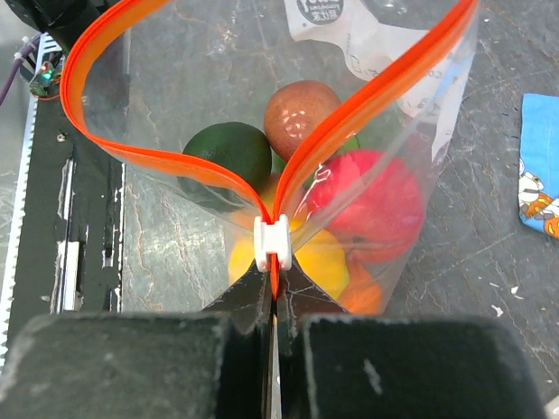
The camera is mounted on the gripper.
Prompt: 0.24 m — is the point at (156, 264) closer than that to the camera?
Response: Nope.

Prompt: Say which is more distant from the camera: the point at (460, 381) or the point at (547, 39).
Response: The point at (547, 39).

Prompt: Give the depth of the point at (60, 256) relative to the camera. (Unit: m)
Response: Approx. 0.365 m.

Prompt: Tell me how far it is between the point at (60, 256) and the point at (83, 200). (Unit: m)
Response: Approx. 0.063 m.

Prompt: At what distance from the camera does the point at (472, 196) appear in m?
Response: Approx. 0.344 m.

